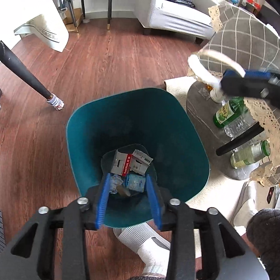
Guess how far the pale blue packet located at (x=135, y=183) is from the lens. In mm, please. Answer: approx. 433 mm
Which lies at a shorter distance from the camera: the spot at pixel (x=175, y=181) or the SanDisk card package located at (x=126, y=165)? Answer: the spot at pixel (x=175, y=181)
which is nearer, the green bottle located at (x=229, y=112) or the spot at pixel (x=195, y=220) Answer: the spot at pixel (x=195, y=220)
